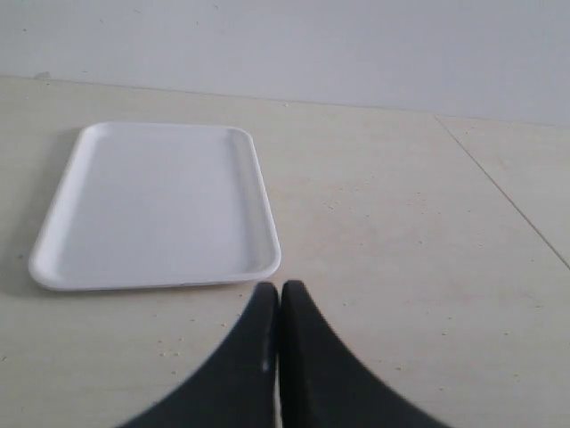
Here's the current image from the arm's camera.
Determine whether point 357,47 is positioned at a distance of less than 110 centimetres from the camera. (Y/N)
Y
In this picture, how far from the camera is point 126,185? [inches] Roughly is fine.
I'd say 18 inches.
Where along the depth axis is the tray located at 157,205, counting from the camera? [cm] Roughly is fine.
44 centimetres.
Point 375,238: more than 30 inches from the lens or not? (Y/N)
N
